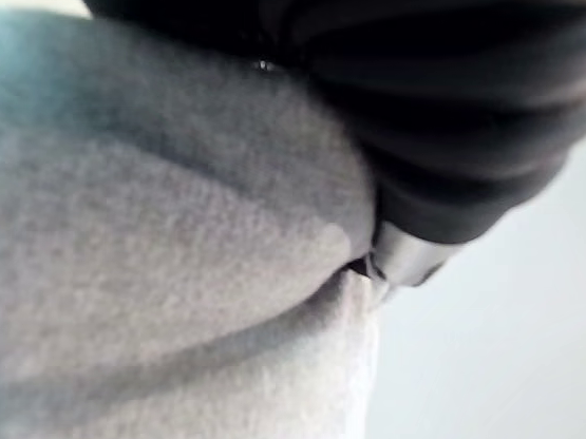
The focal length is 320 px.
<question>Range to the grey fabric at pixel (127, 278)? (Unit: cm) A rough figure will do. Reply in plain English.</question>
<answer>Depth: 6 centimeters.</answer>
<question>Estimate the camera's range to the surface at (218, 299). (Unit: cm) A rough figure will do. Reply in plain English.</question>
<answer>I'd estimate 7 centimeters.</answer>
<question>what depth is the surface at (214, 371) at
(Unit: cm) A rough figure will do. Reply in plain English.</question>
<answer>About 7 centimeters from the camera.</answer>
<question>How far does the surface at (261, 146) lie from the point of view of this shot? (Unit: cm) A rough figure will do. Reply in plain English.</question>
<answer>It's roughly 7 centimeters from the lens.</answer>
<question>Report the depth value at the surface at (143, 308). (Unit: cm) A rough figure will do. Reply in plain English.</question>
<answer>Close to 6 centimeters.</answer>
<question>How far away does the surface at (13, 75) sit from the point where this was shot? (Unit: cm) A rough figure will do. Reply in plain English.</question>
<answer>That's 6 centimeters.</answer>
